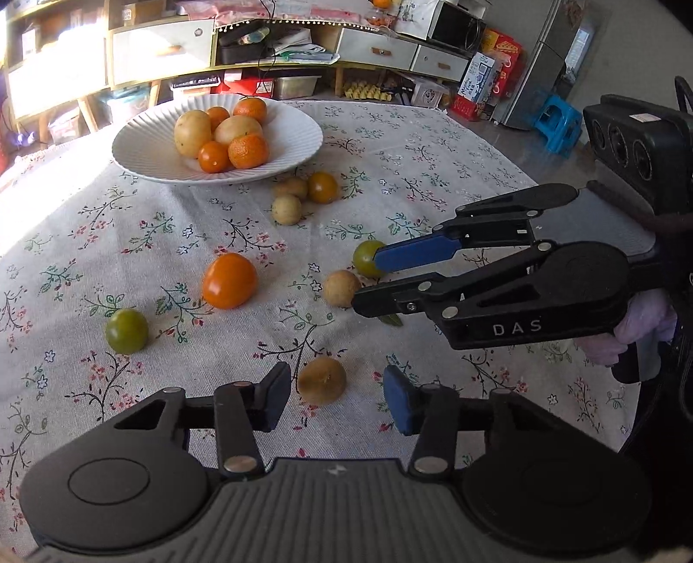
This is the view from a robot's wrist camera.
- Is the white ribbed bowl @ column 143, row 161 found to the left or right of the brown fruit @ column 321, row 380 in this wrist-cam image?
- left
- Does the large orange fruit @ column 230, row 280 have a width smaller than 2 cm?
- nope
- Is the brown fruit @ column 321, row 380 too wide for a parallel gripper with a 6 cm stroke?
- nope
- in the photo, does the white ribbed bowl @ column 143, row 161 have to go down or up to get to the large orange fruit @ column 230, row 280?
- down
- Relative to the photo, should the brown fruit @ column 321, row 380 be pushed down or up so it arrives at the white ribbed bowl @ column 143, row 161?
- up
